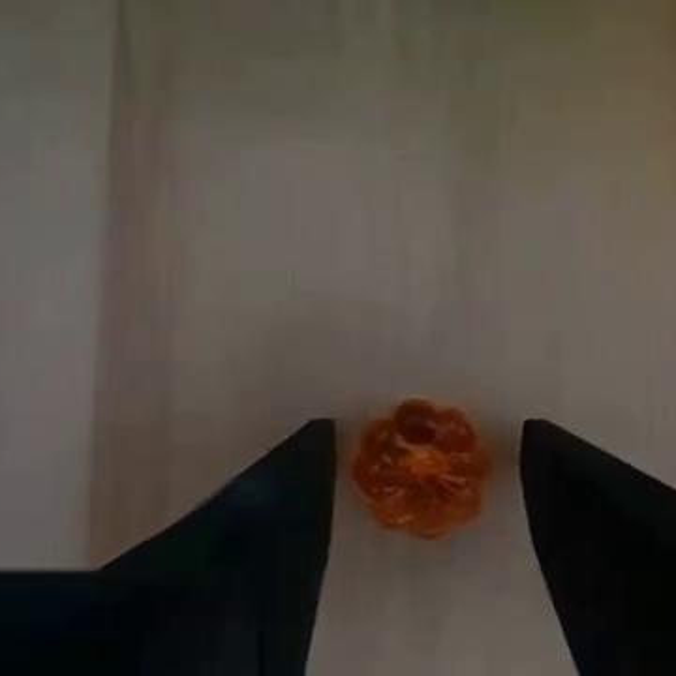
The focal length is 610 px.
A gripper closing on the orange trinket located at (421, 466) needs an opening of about 0.9 inches.
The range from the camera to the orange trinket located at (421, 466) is 3.8 inches.
